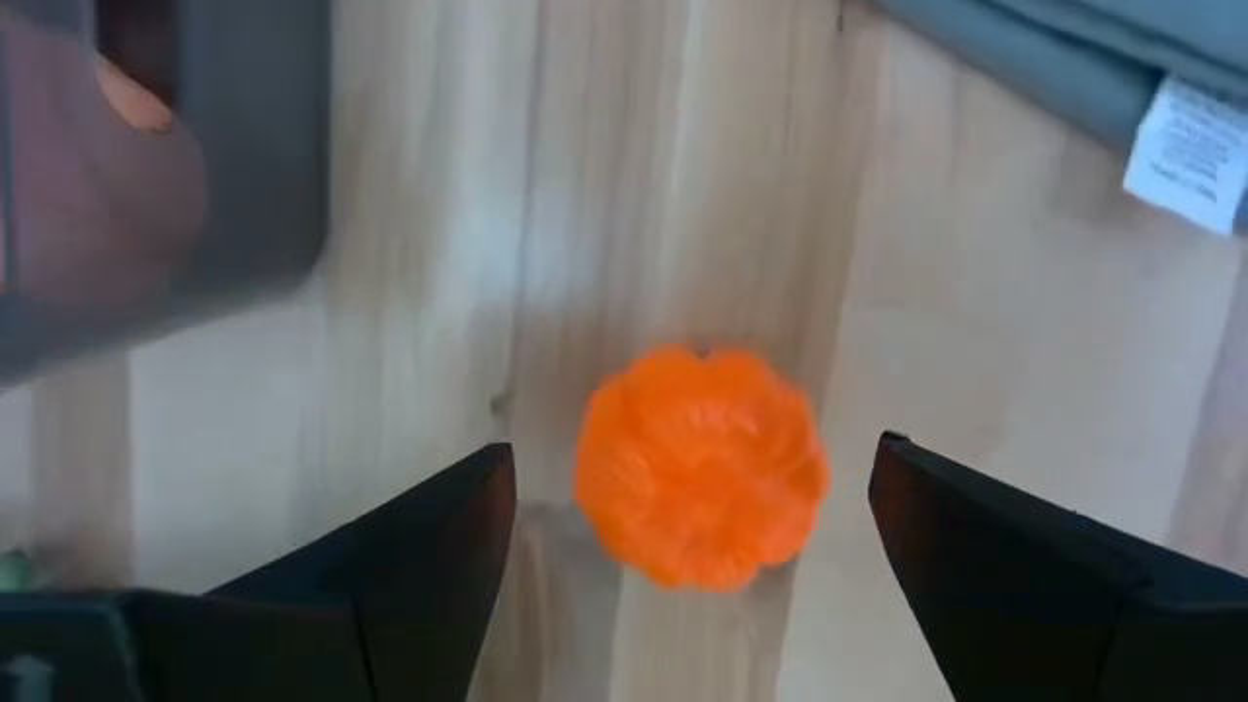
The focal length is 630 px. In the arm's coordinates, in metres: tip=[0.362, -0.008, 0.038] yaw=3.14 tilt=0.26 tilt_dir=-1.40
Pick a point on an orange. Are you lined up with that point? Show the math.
Orange: pixel (704, 468)
Where the gripper would land: (687, 459)
Offset right in the image ≈ 0.003 m
Offset up in the image ≈ -0.002 m
Image right, in the arm's axes = (cos(yaw), sin(yaw)) = (cos(3.14), sin(3.14)) = (-1.000, 0.002)
Image up, in the arm's axes = (-sin(yaw), cos(yaw)) = (-0.002, -1.000)
Move = offset right × image right + offset up × image up = 0.003 × (-1.000, 0.002) + (-0.002) × (-0.002, -1.000) = (-0.003, 0.002) m
Target = tip + move = (0.362, -0.008) + (-0.003, 0.002) = (0.359, -0.006) m
Length of the move = √((-0.003)² + 0.002²) = 0.004 m
Lined up (within 0.02 m)? 0.004 < 0.02, so yes
